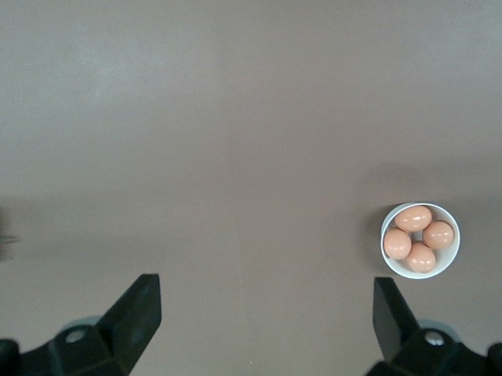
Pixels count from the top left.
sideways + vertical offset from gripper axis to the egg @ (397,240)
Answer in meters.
0.166 m to the right, 0.112 m down.
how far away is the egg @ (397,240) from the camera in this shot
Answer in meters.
0.532 m.
